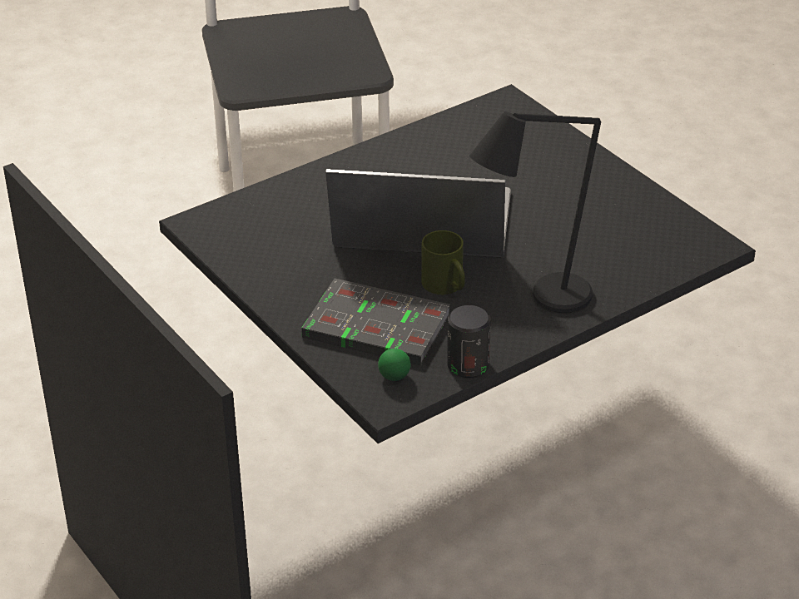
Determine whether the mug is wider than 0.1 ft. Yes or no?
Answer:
yes
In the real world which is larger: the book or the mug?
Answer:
the book
